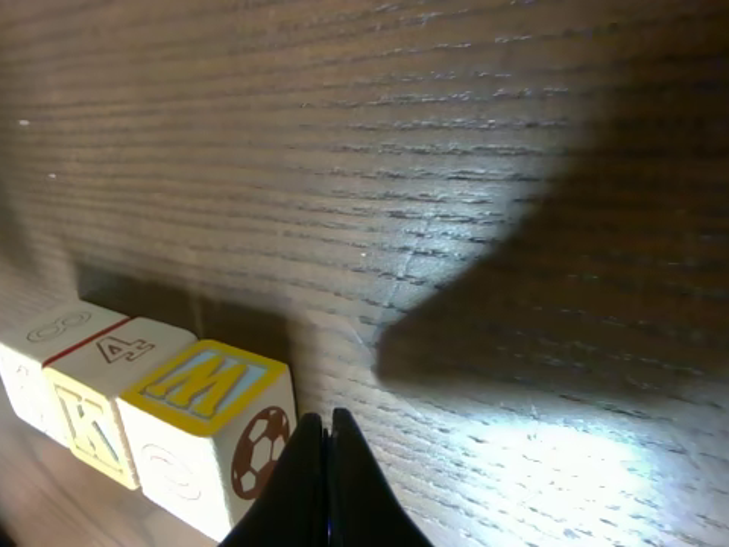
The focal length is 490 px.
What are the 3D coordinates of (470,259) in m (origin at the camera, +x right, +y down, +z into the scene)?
(0.017, -0.002, 0.085)

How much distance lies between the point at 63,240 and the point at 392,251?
0.401ft

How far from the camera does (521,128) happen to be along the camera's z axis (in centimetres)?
7.3

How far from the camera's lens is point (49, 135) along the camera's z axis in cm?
13.6

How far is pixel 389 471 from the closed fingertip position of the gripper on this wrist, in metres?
0.027

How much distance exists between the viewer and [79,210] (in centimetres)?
14.2

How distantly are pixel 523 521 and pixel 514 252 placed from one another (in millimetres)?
56

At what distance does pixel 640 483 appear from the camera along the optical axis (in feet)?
0.277

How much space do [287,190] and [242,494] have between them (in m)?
0.067

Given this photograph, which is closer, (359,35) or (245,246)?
(359,35)

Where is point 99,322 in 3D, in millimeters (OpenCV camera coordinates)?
(-80, 15, 141)

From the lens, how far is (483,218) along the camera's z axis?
0.081 metres

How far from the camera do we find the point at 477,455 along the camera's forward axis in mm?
99

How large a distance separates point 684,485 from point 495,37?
2.89 inches

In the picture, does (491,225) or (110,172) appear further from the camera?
(110,172)

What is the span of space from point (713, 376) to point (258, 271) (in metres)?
0.084

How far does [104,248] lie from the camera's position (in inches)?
5.61

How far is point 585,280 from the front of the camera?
0.252ft

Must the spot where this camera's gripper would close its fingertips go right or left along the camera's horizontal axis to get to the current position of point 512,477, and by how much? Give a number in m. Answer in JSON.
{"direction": "right", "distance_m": 0.037}

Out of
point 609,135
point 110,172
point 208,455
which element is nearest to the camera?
point 609,135

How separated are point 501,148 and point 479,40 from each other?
0.051ft

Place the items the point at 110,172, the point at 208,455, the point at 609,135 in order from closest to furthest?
the point at 609,135, the point at 208,455, the point at 110,172

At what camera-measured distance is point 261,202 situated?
0.340ft

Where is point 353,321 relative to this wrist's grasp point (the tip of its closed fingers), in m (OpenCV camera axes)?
(0.007, -0.025, 0.008)

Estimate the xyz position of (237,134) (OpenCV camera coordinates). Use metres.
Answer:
(-0.026, -0.029, 0.100)

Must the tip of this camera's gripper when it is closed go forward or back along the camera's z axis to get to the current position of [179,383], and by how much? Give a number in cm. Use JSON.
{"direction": "forward", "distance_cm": 1.8}

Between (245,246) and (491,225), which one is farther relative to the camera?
(245,246)
